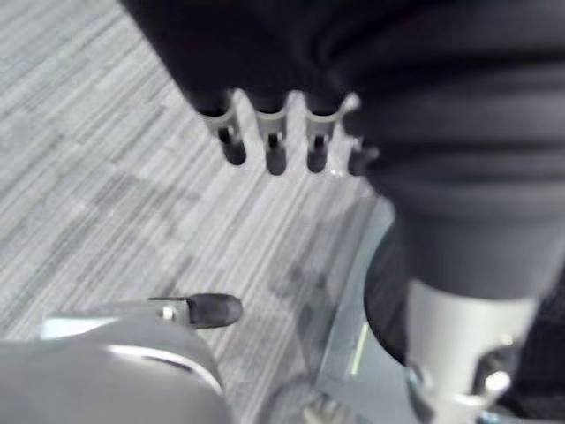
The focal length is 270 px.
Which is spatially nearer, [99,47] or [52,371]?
[52,371]

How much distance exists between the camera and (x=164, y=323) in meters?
0.15

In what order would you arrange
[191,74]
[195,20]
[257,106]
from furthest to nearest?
[257,106] > [191,74] > [195,20]

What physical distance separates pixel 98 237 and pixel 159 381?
0.49 m

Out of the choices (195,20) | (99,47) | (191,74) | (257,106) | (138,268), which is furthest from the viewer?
(99,47)

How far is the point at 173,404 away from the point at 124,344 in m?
0.03

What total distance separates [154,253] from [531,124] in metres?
0.58

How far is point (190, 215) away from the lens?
0.57 meters

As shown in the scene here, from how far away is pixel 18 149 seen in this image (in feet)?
1.58

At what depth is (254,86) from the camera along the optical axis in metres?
0.09

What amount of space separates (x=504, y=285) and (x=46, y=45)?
0.83 meters

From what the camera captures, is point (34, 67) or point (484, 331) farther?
point (34, 67)

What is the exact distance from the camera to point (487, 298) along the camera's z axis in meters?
0.07

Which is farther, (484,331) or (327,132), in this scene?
(327,132)

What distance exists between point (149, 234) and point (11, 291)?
0.23 m

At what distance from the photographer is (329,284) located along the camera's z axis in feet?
2.17

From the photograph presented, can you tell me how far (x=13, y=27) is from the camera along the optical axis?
52.3 cm

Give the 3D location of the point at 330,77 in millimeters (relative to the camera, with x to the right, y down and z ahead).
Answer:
(9, -33, 62)

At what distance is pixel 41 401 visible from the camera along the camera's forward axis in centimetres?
8.8

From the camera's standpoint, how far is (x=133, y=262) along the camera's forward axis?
510mm

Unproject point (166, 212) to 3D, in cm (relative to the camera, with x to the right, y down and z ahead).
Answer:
(-26.0, -1.6, 55.4)

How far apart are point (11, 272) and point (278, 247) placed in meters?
0.48

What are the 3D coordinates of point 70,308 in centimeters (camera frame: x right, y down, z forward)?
(-38.4, 15.4, 46.0)
